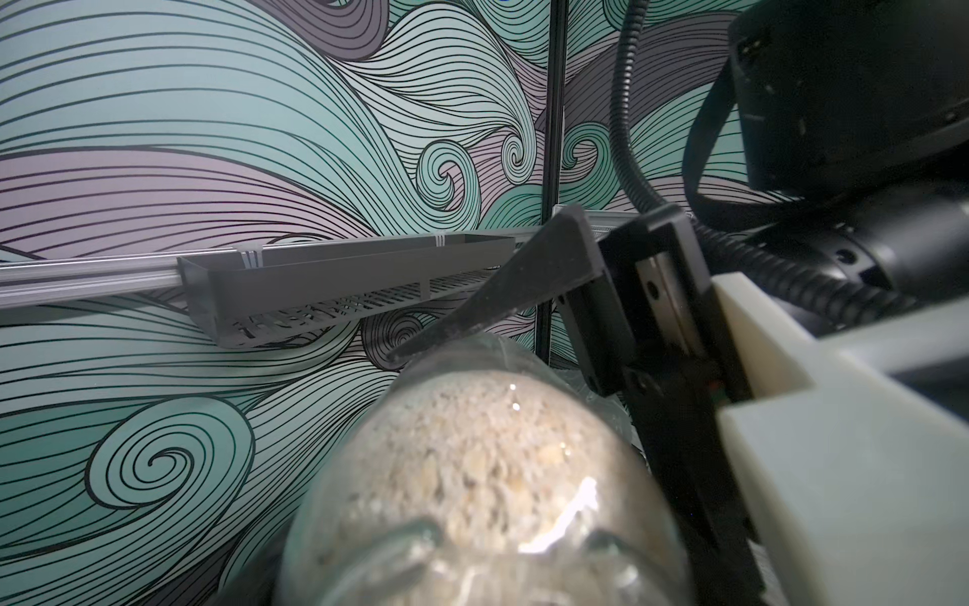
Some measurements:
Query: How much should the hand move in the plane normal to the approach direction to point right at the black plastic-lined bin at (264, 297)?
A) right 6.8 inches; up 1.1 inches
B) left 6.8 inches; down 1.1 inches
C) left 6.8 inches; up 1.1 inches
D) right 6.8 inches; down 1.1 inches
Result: B
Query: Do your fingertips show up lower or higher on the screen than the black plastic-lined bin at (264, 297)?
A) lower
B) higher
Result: A
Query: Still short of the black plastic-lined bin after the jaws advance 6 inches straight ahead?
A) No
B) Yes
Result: B
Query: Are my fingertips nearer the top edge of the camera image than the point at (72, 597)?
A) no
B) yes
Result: B
